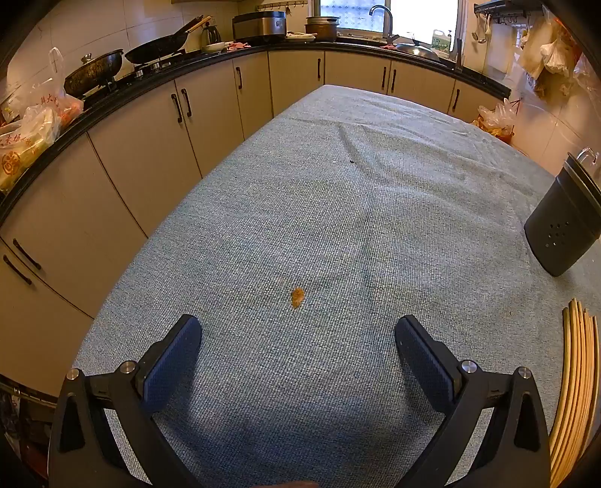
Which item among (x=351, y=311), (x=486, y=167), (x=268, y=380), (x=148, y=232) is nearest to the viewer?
(x=268, y=380)

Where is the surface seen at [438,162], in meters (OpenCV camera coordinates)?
(0.150, -0.094, 0.203)

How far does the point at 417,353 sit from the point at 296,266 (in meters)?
0.08

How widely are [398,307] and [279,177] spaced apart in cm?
13.1

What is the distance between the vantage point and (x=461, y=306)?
0.365ft

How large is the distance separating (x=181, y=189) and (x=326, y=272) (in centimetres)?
94.9

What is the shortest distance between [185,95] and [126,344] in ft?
3.08

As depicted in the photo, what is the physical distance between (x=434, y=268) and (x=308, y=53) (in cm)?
138.6

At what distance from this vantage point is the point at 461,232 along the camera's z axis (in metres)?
0.15

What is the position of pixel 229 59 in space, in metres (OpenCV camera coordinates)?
(-0.329, -0.906, 0.782)

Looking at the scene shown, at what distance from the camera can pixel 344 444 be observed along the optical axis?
0.244ft

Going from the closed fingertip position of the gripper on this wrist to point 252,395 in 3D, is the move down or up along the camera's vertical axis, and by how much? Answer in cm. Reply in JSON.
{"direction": "down", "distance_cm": 3.2}

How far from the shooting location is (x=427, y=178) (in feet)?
0.60

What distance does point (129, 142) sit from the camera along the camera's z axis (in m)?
0.54

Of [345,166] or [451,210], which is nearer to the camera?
[451,210]

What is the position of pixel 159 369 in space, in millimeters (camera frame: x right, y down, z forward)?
(-51, 44, 65)

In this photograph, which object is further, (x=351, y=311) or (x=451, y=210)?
(x=451, y=210)

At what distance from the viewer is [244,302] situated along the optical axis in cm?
11.8

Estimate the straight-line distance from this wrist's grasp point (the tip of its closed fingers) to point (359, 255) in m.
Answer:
0.05

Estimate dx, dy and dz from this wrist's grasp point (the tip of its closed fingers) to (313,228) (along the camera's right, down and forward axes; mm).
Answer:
(10, -48, 17)

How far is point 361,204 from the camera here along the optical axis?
6.32 inches

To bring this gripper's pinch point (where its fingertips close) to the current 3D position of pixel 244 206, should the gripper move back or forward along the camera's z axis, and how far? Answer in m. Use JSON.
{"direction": "forward", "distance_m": 0.030}

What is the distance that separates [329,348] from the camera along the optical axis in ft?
0.34

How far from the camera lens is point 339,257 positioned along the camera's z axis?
0.441 ft

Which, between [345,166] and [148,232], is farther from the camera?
[148,232]

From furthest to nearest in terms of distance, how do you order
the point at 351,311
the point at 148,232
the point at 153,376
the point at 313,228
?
the point at 148,232, the point at 313,228, the point at 351,311, the point at 153,376

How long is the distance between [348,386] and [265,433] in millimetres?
45
